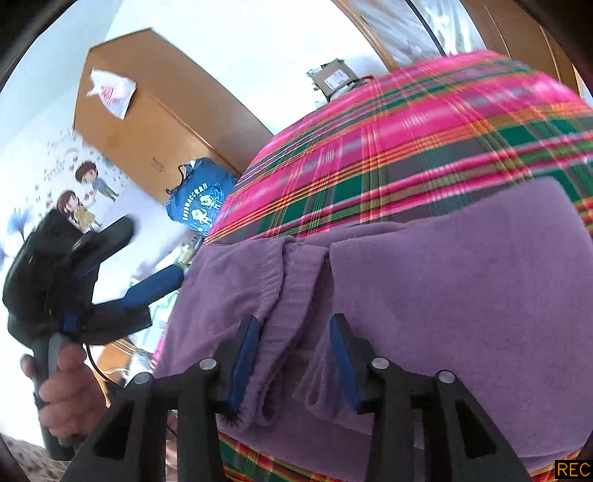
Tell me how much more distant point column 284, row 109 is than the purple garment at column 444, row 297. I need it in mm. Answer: 1208 mm
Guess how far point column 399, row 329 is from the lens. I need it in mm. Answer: 101 mm
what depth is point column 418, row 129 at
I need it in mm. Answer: 208 mm
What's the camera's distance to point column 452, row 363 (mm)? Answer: 75 mm
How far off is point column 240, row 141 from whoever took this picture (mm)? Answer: 1222 mm
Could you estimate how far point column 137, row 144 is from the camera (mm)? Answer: 1056 mm
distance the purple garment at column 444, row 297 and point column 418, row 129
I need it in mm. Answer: 223 mm
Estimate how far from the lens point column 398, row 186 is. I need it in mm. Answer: 185 mm
